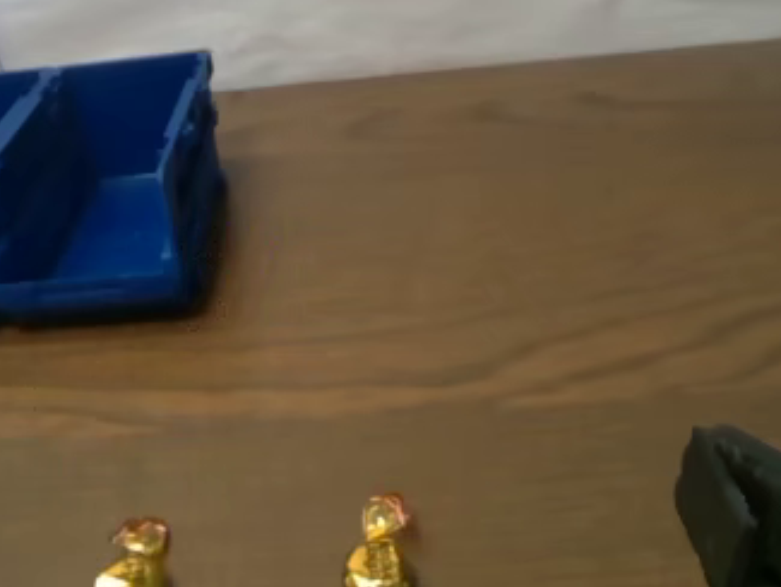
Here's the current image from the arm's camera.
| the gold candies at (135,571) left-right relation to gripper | left |
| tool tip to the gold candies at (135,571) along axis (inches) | 3.7 |
